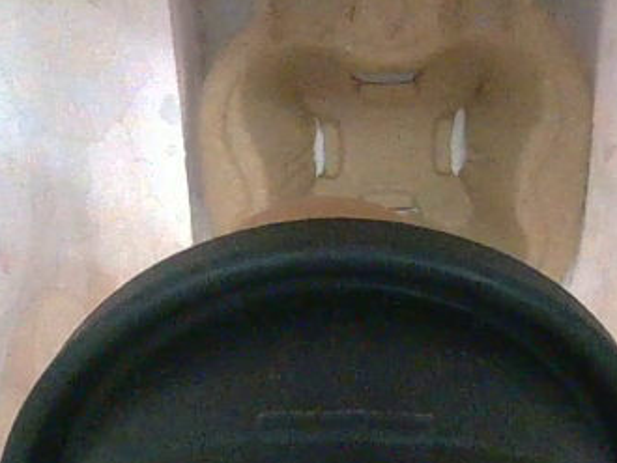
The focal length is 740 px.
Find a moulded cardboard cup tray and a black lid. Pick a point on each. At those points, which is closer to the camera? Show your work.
Moulded cardboard cup tray: pixel (386, 62), depth: about 19.2 cm
Black lid: pixel (339, 456), depth: about 6.5 cm
Compare the depths: 6.5 < 19.2
Closer: black lid
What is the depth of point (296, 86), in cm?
20.2
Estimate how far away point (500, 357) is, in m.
0.08
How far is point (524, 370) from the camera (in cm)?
7.8
